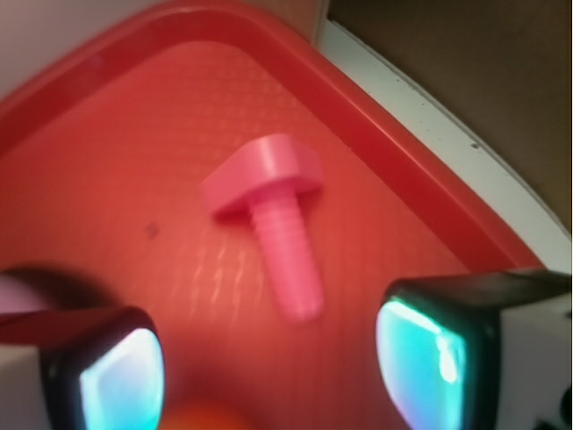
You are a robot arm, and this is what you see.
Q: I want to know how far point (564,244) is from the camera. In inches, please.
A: 5.0
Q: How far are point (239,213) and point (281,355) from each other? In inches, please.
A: 2.3
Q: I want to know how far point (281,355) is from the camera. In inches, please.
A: 4.3
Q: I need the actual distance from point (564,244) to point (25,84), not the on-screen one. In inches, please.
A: 10.9
